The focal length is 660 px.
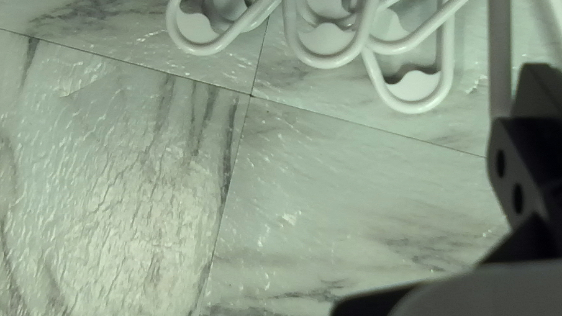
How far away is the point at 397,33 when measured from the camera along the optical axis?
0.307m

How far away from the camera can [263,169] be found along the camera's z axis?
350 millimetres

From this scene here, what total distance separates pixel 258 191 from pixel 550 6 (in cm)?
16.5

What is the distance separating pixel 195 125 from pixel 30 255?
0.126 meters

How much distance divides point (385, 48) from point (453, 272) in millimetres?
113

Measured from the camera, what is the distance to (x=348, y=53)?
28.9 centimetres

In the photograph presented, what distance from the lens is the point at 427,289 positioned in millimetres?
82

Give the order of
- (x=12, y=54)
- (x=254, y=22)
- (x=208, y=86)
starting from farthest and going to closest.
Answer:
1. (x=12, y=54)
2. (x=208, y=86)
3. (x=254, y=22)

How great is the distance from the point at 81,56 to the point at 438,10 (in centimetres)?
19.3

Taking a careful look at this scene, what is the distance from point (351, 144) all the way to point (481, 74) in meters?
0.070

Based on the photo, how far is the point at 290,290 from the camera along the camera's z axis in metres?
0.352

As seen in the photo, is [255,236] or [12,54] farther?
[12,54]

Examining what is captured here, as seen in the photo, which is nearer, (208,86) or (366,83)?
(366,83)

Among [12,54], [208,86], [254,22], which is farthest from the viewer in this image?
[12,54]

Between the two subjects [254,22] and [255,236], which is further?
[255,236]

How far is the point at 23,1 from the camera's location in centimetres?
37.7

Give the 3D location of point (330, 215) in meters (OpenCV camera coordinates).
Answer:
(0.025, 0.028, 0.343)

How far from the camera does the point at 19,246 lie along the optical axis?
0.394 metres

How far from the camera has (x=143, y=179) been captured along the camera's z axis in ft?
1.211

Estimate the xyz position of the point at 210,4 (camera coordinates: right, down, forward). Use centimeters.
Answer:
(-3.6, -7.8, 34.3)

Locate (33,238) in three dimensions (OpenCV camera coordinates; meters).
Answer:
(-0.140, 0.045, 0.391)

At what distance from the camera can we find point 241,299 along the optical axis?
359 mm
